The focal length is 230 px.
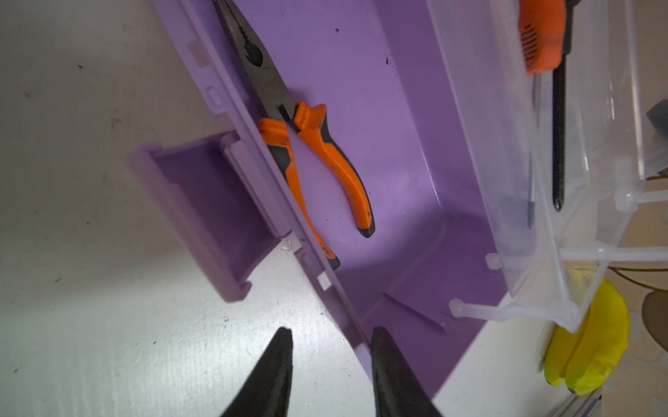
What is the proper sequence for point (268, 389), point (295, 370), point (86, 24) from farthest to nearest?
point (295, 370), point (86, 24), point (268, 389)

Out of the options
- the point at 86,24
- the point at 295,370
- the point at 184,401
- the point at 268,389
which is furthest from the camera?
the point at 295,370

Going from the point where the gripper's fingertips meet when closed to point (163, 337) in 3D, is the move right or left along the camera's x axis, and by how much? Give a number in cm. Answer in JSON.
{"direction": "left", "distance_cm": 9.2}

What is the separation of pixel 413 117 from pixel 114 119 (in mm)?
186

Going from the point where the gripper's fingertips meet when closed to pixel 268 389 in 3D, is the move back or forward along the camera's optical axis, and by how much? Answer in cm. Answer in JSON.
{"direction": "back", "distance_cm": 3.1}

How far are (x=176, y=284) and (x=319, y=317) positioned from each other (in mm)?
94

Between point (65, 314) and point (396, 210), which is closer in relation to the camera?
point (65, 314)

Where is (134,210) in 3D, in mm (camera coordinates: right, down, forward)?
(-101, 1, 118)

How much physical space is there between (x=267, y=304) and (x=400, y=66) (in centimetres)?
18.3

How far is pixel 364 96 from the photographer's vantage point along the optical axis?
164mm

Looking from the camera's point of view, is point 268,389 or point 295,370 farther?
point 295,370

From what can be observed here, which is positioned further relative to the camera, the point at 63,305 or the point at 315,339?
the point at 315,339

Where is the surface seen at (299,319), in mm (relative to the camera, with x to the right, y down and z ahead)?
(-24, 73, 162)

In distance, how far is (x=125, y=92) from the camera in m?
0.114

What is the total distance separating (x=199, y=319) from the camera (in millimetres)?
134

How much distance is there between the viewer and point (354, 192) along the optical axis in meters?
0.152

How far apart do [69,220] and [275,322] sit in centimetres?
11.7

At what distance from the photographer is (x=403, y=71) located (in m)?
0.172

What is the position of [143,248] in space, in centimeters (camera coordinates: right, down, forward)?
(-9.9, 1.9, 12.1)

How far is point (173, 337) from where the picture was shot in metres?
0.129

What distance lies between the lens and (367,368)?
0.354 feet

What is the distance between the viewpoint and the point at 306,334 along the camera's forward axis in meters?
0.166

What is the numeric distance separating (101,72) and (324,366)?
0.688ft

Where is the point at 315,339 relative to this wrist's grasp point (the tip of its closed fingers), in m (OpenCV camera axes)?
(-0.012, 0.039, 0.075)

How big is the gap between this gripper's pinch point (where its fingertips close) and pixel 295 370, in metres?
0.093

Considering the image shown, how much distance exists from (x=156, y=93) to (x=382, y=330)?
0.495 ft

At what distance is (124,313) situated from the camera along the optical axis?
11.9 cm
